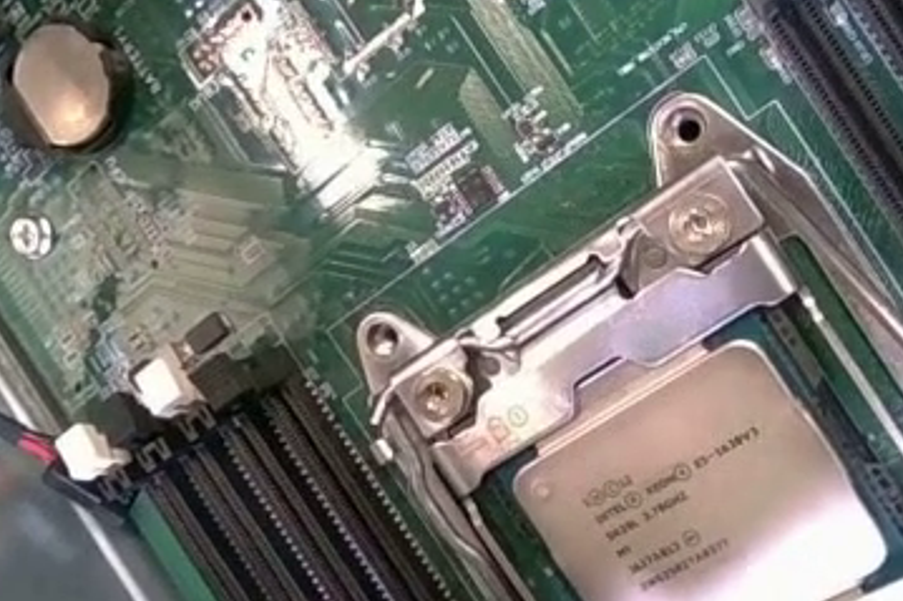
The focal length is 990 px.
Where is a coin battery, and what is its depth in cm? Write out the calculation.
Position in the image: (61, 84)
Opposite edges: (61, 23), (61, 147)
Span in pixels = 147 - 23 = 124 px
Actual span ≈ 2.0 cm
Distance = focal length × actual span / span in pixels = 990 × 2.0 / 124 = 16.0 cm
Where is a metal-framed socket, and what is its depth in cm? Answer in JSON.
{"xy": [677, 230], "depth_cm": 13.7}
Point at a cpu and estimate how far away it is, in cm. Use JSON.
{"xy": [708, 509], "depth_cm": 14.2}
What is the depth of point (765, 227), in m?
0.13
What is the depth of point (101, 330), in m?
0.18
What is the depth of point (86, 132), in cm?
16.6
